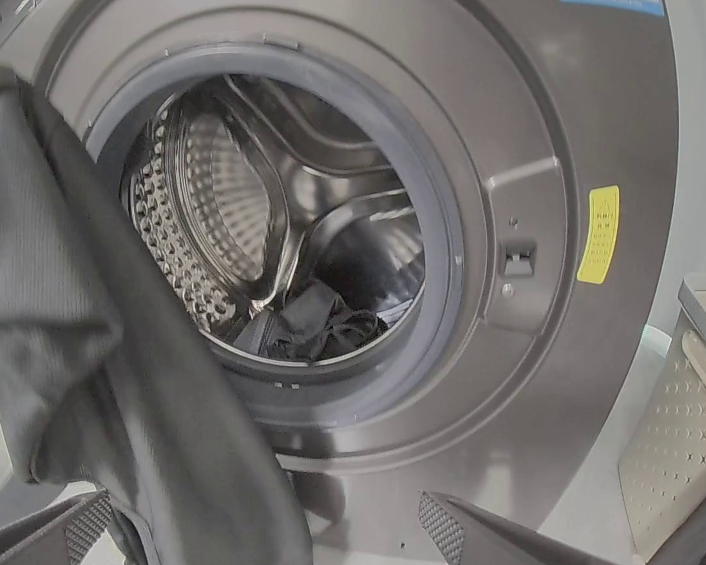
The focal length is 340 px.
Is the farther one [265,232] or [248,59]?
[265,232]

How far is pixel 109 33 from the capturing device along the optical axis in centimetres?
16.2

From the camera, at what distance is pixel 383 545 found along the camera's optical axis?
37.4 centimetres

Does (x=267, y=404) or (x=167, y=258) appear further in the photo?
(x=167, y=258)

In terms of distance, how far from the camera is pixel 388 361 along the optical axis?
26.2 centimetres

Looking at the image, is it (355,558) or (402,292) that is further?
(402,292)

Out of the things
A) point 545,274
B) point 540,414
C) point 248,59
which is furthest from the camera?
point 540,414

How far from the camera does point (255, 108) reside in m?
0.444

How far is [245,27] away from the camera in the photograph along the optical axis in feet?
0.525

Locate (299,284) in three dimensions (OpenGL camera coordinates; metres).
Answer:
(-0.085, -0.002, -0.544)

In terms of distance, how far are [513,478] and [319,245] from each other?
0.393 m

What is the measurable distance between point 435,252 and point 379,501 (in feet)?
0.921

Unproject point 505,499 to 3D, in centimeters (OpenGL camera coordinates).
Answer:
(16.4, -20.5, -29.1)

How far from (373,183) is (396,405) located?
0.309m

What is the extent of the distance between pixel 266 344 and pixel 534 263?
0.356 m

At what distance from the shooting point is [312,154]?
1.497 feet

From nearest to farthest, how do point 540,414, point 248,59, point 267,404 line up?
point 248,59 → point 540,414 → point 267,404

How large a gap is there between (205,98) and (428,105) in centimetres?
41.5

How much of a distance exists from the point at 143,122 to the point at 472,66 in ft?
0.775

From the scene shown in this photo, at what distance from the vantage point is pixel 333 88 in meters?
0.169

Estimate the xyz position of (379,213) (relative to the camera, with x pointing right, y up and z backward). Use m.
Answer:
(0.040, 0.100, -0.497)

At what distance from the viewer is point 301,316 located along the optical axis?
0.477 m

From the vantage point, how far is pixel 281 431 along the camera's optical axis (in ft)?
1.024
